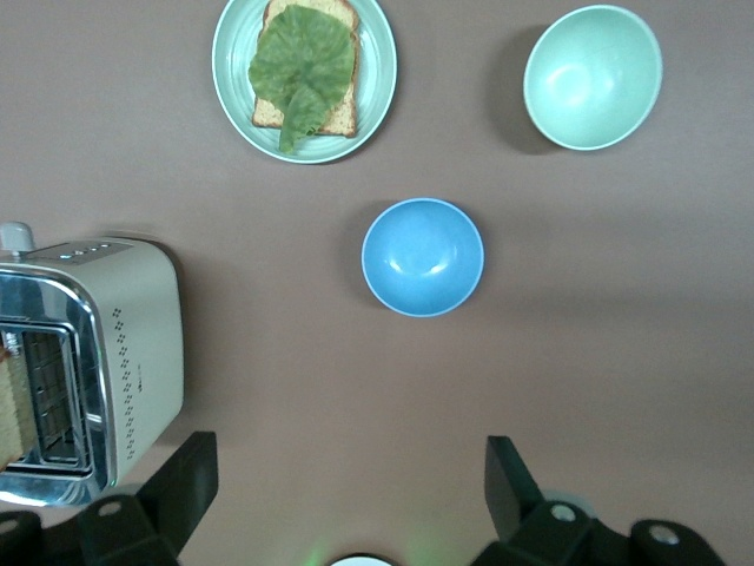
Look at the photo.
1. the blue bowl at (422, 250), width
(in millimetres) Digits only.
136
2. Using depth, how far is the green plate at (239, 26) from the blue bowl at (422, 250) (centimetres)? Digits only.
31.8
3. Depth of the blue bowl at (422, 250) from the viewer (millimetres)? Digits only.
554
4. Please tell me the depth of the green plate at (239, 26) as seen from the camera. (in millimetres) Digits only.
489
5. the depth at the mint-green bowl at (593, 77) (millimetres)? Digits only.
493
